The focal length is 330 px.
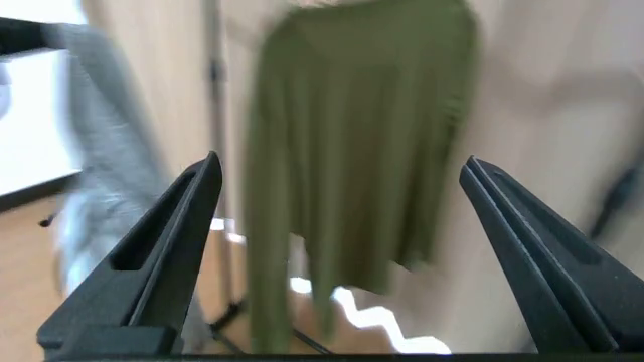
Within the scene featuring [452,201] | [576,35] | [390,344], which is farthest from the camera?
[390,344]

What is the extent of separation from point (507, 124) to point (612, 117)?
5.87 inches

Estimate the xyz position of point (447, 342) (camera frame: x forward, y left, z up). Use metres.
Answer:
(0.925, -0.353, -0.458)

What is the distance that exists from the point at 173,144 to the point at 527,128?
102.5 centimetres

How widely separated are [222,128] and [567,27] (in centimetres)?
82.5

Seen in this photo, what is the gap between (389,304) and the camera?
97.4 cm

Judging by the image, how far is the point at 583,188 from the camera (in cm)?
59.4

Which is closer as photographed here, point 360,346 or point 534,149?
point 534,149

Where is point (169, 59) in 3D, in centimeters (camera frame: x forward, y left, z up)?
(92.0, 43.9, 34.8)

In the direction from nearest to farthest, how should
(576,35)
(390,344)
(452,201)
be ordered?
(576,35), (452,201), (390,344)

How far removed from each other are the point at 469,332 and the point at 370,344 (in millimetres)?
269

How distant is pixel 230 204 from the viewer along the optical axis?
1.137 m

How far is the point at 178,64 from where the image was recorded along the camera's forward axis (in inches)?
35.95

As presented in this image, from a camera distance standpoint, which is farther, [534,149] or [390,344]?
[390,344]

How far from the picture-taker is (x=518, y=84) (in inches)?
22.27

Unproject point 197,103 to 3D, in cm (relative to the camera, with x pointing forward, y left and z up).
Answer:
(95.3, 36.9, 23.2)

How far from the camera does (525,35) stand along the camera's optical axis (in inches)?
20.81

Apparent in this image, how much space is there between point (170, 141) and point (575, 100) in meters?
1.107

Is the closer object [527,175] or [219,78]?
[527,175]

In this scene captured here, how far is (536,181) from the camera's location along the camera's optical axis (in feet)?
2.057

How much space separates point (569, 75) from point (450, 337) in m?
0.724

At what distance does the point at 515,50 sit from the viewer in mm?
545

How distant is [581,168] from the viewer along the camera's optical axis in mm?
582
